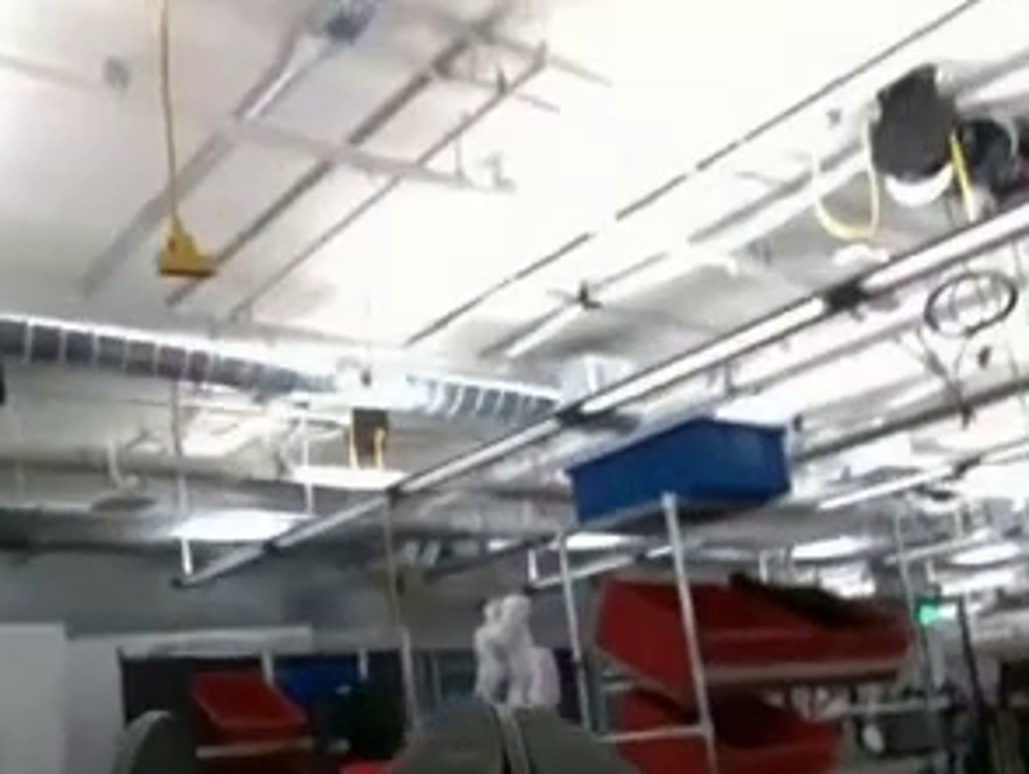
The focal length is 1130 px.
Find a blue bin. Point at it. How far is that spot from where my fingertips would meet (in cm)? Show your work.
Where the fingertips would meet: pixel (506, 749), depth ≈ 10.9 cm
Blue bin: pixel (708, 460), depth ≈ 310.1 cm
Ahead = object depth - fingertip depth = 310.1 - 10.9 = 299.2 cm
Right of the fingertips ≈ 84.5 cm
Down from the fingertips ≈ -28.2 cm
Total distance = sqrt(ahead^2 + right^2 + down^2) = sqrt(299.2^2 + 84.5^2 + (-28.2)^2) = 312.2 cm
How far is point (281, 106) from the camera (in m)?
3.358
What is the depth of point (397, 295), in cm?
457.7
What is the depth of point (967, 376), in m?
4.948
